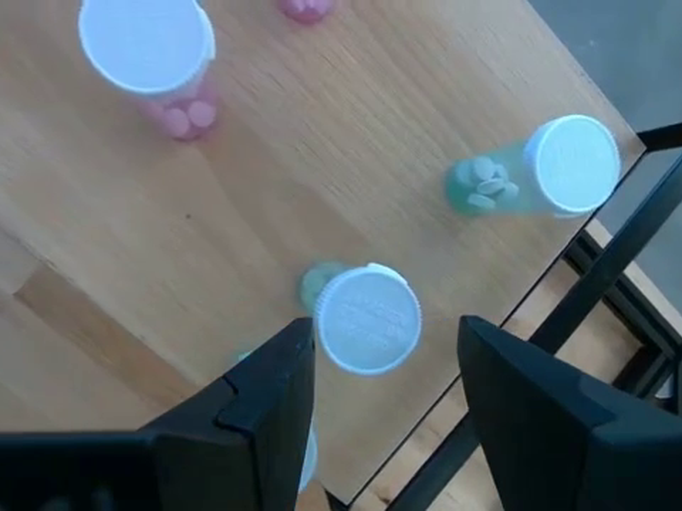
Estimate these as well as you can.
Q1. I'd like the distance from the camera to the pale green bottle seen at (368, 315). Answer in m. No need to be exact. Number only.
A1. 0.11

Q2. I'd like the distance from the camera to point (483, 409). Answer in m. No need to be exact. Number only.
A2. 0.09

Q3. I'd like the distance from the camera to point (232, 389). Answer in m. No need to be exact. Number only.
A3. 0.07

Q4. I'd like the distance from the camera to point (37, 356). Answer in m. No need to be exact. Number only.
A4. 0.29

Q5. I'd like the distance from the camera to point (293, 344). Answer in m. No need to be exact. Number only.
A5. 0.09

